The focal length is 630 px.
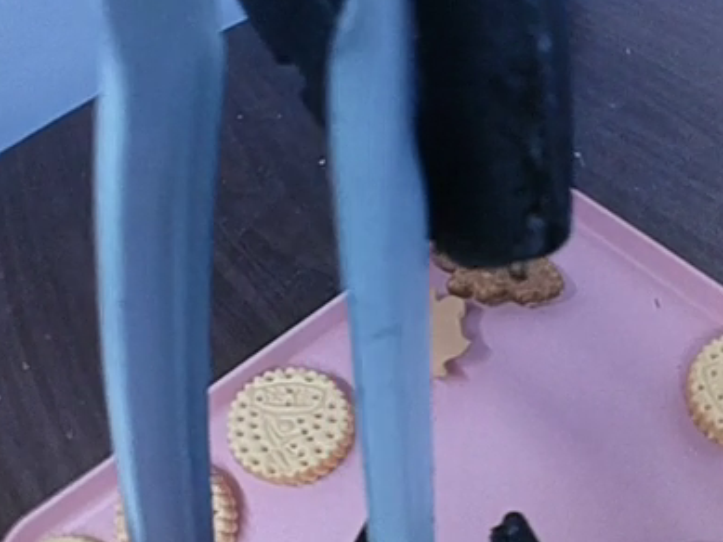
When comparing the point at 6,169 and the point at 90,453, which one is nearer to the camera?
the point at 90,453

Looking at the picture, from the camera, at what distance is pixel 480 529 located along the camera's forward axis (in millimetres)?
202

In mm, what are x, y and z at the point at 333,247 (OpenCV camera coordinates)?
(-13, -11, 296)

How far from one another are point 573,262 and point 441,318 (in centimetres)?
6.7

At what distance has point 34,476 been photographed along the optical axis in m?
0.24

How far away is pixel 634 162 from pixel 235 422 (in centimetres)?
22.9

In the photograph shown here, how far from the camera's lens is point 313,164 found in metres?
0.33

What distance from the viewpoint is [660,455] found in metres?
0.20

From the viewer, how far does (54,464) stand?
244mm

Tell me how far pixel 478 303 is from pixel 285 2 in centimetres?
20.3

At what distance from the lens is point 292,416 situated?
23.1 centimetres

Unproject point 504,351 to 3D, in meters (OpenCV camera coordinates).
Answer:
(0.056, 0.032, 0.243)

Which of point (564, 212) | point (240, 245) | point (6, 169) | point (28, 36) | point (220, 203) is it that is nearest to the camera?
point (564, 212)

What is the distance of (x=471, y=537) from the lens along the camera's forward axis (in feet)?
0.66

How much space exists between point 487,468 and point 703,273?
132mm

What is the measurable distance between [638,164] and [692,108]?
2.51 inches

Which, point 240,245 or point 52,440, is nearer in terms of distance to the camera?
point 52,440

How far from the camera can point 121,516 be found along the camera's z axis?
0.22 m

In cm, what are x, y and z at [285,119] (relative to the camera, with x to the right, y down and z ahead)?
(-4.6, -8.8, 36.4)

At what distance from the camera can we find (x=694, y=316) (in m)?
0.24

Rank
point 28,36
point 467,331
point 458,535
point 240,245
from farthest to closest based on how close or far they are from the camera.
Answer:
point 28,36
point 240,245
point 467,331
point 458,535

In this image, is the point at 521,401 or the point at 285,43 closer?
the point at 285,43

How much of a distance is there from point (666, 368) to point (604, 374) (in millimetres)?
25
